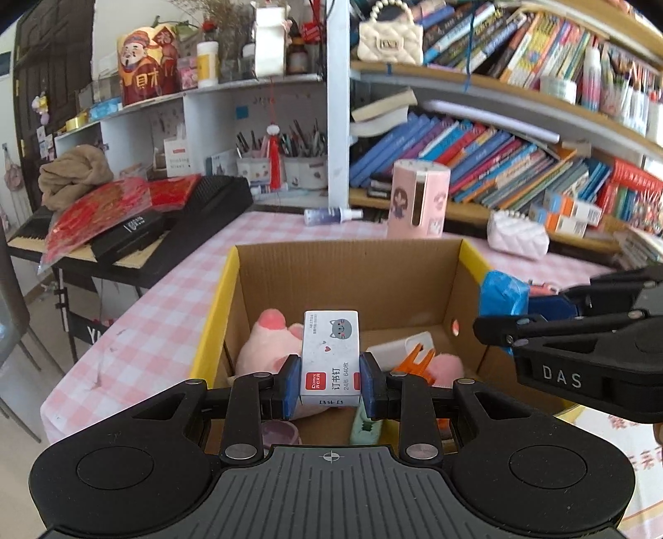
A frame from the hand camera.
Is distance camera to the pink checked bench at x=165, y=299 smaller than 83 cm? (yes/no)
yes
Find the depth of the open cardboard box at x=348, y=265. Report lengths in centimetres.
30.9 cm
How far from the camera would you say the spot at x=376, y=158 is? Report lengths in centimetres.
64.3 cm
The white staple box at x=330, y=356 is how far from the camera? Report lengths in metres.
0.149 m
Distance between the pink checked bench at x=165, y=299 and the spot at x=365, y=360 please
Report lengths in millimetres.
380 mm
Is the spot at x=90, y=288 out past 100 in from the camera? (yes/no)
no
